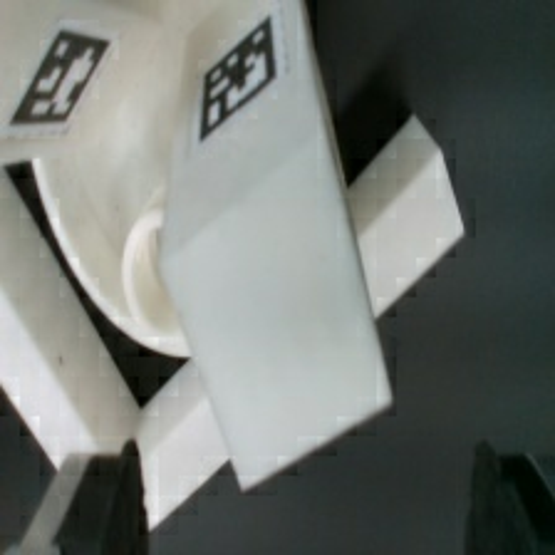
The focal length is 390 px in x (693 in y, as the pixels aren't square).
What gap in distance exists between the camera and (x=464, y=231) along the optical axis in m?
0.176

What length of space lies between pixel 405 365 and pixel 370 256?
0.063m

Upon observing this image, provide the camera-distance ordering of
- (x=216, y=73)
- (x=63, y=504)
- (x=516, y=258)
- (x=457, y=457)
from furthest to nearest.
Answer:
1. (x=457, y=457)
2. (x=516, y=258)
3. (x=216, y=73)
4. (x=63, y=504)

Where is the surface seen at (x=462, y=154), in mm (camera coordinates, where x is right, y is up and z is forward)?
(77, 28, 167)

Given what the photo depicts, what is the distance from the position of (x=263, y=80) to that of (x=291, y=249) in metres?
0.027

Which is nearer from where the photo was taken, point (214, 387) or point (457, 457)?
point (214, 387)

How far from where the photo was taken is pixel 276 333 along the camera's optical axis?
0.257 feet

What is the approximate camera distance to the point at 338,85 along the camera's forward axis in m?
0.160

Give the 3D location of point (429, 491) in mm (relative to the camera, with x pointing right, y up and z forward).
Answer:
(80, -66, 212)

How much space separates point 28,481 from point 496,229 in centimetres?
24.5

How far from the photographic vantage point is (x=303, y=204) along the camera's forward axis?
0.072 metres

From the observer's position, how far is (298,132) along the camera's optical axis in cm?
7.2

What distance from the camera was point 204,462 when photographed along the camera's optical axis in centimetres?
16.9

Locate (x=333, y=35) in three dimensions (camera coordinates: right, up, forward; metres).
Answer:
(0.021, 0.053, 0.155)

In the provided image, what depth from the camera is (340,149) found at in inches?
6.55

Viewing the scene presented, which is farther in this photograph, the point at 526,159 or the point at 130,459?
the point at 526,159

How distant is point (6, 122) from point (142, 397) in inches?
4.60

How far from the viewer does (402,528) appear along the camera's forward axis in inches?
8.60

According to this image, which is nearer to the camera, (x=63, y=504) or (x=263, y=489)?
(x=63, y=504)

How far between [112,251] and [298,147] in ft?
0.392

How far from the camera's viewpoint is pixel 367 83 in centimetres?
16.0

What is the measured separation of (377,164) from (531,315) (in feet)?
0.297

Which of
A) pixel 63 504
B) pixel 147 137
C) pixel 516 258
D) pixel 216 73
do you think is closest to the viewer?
pixel 63 504
